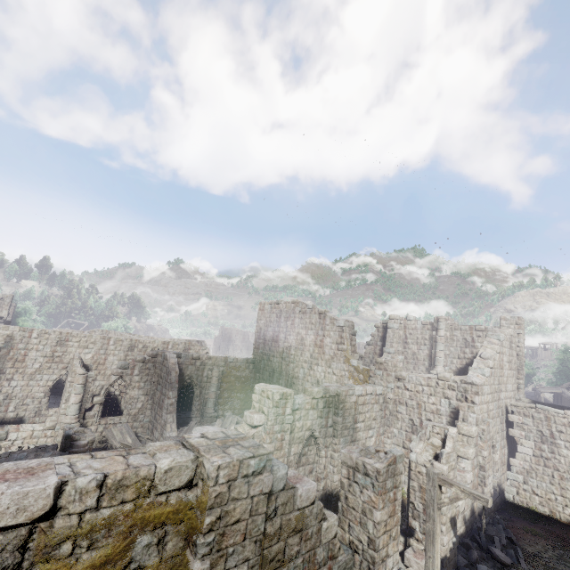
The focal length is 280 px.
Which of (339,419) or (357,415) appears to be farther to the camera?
(357,415)

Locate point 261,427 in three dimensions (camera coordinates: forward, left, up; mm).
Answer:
(11703, 969, -5833)

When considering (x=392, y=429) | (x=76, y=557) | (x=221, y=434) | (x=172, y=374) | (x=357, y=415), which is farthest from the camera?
(x=172, y=374)

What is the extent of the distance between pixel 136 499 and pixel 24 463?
1554 mm

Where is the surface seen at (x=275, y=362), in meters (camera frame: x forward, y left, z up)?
(27.39, 0.90, -7.40)

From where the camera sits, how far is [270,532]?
18.5 ft

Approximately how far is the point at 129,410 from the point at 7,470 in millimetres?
20445

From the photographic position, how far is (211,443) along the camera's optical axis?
5.30 meters

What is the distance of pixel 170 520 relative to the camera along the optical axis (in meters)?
4.37

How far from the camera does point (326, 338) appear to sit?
2341 centimetres

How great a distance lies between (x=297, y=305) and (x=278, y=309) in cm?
279

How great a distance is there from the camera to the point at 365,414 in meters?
16.6

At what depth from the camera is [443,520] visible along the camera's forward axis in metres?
10.3

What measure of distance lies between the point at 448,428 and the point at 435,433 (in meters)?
0.58

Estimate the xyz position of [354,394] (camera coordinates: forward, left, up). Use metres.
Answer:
(15.45, -3.79, -5.96)

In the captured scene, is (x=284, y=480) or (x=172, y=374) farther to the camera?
(x=172, y=374)

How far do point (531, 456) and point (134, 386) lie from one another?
2653cm

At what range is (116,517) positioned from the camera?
392cm

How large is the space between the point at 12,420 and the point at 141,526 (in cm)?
2345

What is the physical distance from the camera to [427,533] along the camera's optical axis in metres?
7.86

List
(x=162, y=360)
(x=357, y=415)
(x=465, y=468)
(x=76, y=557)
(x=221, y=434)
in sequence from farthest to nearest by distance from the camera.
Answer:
(x=162, y=360), (x=357, y=415), (x=465, y=468), (x=221, y=434), (x=76, y=557)

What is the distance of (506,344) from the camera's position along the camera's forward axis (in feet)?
64.0

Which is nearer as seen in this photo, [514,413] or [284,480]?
[284,480]
